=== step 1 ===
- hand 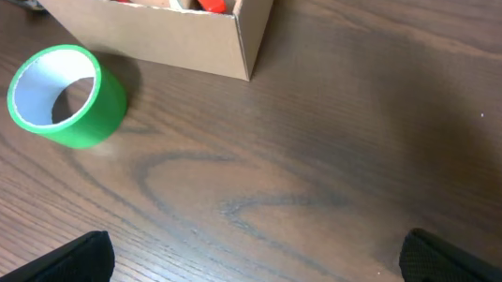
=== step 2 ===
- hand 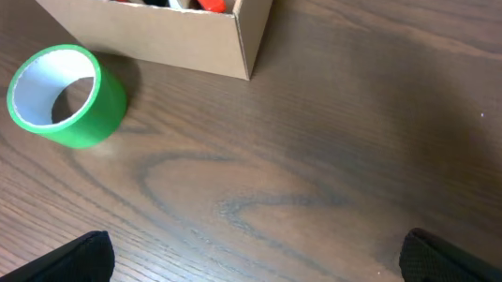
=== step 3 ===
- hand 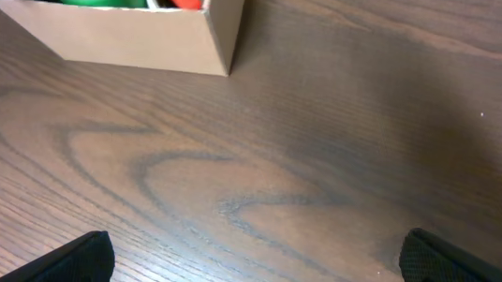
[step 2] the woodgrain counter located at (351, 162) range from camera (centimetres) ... 28.0
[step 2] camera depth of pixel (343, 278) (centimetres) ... 25.1
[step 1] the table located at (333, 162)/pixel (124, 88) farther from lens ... pixel (124, 88)
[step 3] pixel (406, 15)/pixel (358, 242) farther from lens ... pixel (406, 15)
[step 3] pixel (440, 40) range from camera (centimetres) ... 30.9
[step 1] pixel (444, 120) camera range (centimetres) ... 28.4
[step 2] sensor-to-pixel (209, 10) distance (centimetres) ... 30.1
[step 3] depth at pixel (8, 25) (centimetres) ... 36.4
